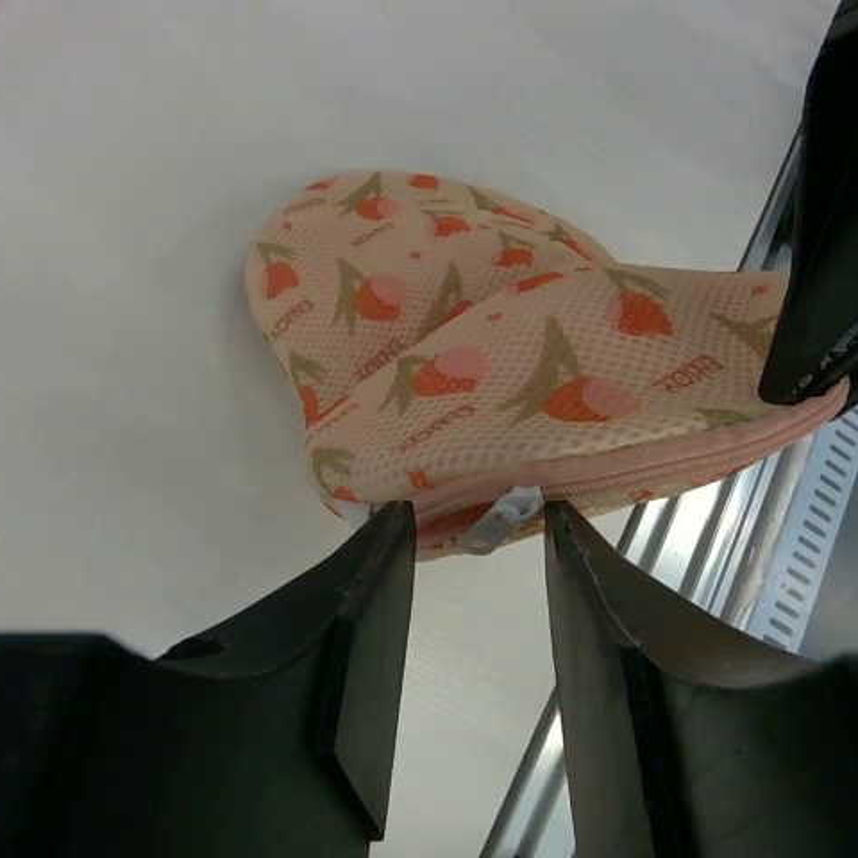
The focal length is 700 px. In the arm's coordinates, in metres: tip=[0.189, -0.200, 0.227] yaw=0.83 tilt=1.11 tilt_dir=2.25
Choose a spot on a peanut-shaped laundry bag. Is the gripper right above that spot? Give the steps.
Peanut-shaped laundry bag: pixel (485, 367)
Where the gripper would land: (475, 520)
Gap right in the image ≈ 0.009 m
Gap up in the image ≈ 0.042 m
Image right, in the arm's axes = (cos(yaw), sin(yaw)) = (cos(0.83), sin(0.83)) = (0.675, 0.738)
Image up, in the arm's axes = (-sin(yaw), cos(yaw)) = (-0.738, 0.675)
Move = gap right · image right + gap up · image up = 0.009 · (0.675, 0.738) + 0.042 · (-0.738, 0.675) = (-0.025, 0.035) m
Goal = tip + move = (0.189, -0.200) + (-0.025, 0.035) = (0.164, -0.165) m
Distance to move = √((-0.025)² + 0.035²) = 0.043 m
Lined up (within 0.02 m)? 0.043 ≥ 0.02, so no
